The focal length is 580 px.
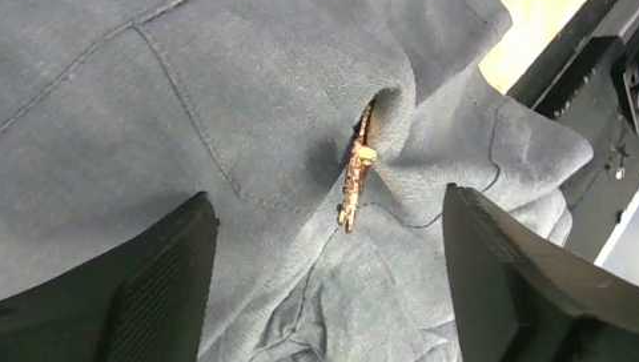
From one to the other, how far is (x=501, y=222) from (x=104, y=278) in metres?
0.077

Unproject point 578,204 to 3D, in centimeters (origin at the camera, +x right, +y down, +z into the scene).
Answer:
(16.4, 1.5, 36.1)

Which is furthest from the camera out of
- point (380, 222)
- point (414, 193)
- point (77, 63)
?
point (380, 222)

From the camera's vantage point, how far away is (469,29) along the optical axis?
0.249 m

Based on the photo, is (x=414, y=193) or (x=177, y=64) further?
(x=414, y=193)

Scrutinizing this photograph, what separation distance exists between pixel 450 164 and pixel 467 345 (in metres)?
0.079

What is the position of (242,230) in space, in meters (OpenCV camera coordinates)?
(-0.022, 0.014, 0.166)

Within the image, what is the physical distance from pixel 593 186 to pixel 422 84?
0.217 m

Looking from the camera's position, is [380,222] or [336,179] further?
[380,222]

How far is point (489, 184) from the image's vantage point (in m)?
0.217

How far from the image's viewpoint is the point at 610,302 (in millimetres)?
78

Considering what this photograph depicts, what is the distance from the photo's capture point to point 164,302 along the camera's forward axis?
108 mm

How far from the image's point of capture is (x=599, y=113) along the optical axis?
365mm

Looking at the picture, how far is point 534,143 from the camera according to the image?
0.806ft

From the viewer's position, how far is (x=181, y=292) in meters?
0.118

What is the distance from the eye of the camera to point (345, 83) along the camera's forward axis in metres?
0.163

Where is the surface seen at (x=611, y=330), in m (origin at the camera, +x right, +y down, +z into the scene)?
(0.033, 0.017, 0.066)

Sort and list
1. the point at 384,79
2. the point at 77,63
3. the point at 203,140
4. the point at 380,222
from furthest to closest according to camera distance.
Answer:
1. the point at 380,222
2. the point at 384,79
3. the point at 203,140
4. the point at 77,63

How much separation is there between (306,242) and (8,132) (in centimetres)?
9.7

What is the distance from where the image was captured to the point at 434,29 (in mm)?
244

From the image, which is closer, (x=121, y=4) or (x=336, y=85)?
(x=121, y=4)

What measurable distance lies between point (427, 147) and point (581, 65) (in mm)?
197

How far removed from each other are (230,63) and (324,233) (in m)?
0.080
